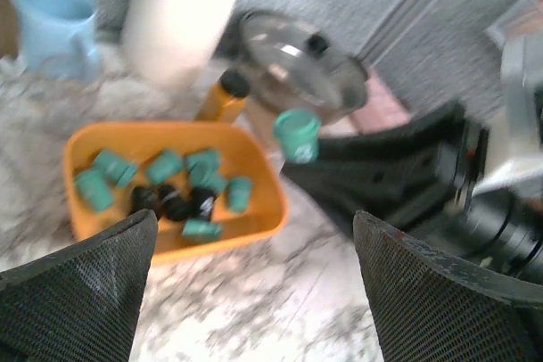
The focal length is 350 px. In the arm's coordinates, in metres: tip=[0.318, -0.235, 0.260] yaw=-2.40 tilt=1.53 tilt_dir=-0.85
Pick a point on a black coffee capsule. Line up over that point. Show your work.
Black coffee capsule: at (175, 206)
Where the gripper would land: (124, 338)
Gap right in the picture ≈ 0.020 m
Gap up in the picture ≈ 0.135 m
Picture right, in the arm's axes = (cos(yaw), sin(yaw)) = (cos(-2.40), sin(-2.40)) = (-0.737, -0.675)
Picture up, in the arm's axes = (-sin(yaw), cos(yaw)) = (0.675, -0.737)
Move = gap right × picture right + gap up × picture up = 0.020 × (-0.737, -0.675) + 0.135 × (0.675, -0.737) = (0.076, -0.113) m
New position = tip + move = (0.318, -0.235) + (0.076, -0.113) = (0.394, -0.348) m
Distance to move = √(0.076² + (-0.113)²) = 0.136 m
Lined up before moving (within 0.02 m)? 0.136 ≥ 0.02, so no
